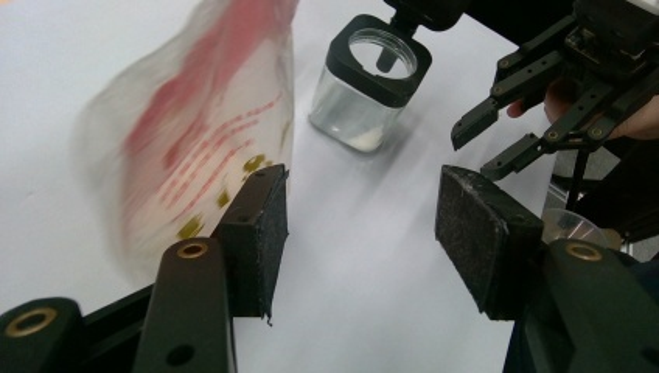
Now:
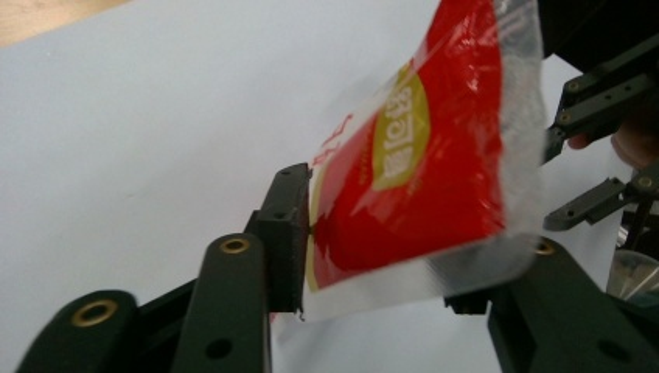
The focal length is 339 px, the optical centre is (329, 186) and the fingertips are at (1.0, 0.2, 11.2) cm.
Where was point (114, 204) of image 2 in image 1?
[12, 203]
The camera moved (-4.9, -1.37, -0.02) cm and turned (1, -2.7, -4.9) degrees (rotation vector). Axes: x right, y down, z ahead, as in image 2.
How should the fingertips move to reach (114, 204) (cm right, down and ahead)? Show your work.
Same point in image 1: (12, 203)
Lens distortion: small
Without the rotation = (12, 203) rotated by (-1, 2.7, 4.9) degrees = (40, 183)
Parallax in x = 40 − 114 = -74 px
Pixels from centre = 40 − 329 = -289 px
Depth = (focal length × move right − pixels from centre × move ahead) ÷ parallax = (339 × (-4.9) − (-289) × (-0.02)) ÷ (-74) = (-1661.1 − 5.78) ÷ (-74) = -1666.88 ÷ (-74) = 22.5 cm
Right of the camera ≈ -14.4 cm
Down from the camera ≈ 1.2 cm
Offset = (right, down, depth) − fingertips = (-14.4, 1.2, 22.5) − (1.0, 0.2, 11.2) = (-15.4, 1.0, 11.3) cm
Between the fingers? no
